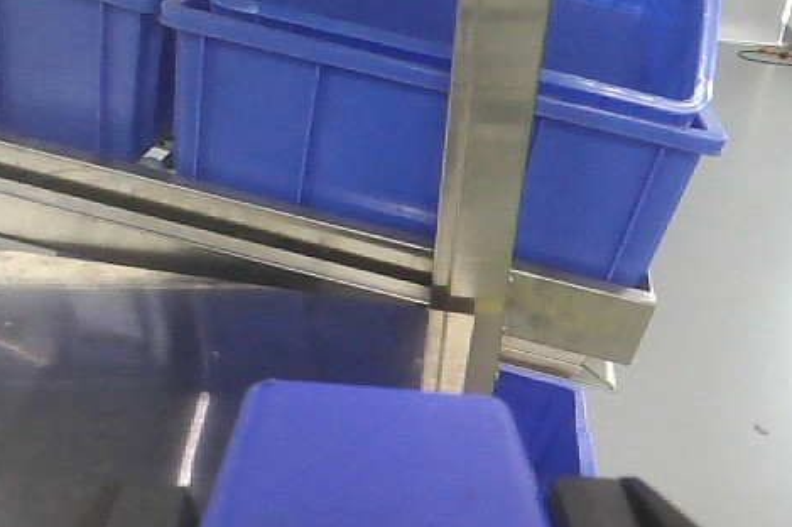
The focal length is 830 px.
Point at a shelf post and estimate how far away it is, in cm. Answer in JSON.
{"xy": [495, 151], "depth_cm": 63.4}
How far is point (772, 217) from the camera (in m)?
2.700
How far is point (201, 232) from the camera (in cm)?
75.1
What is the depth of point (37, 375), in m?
0.589
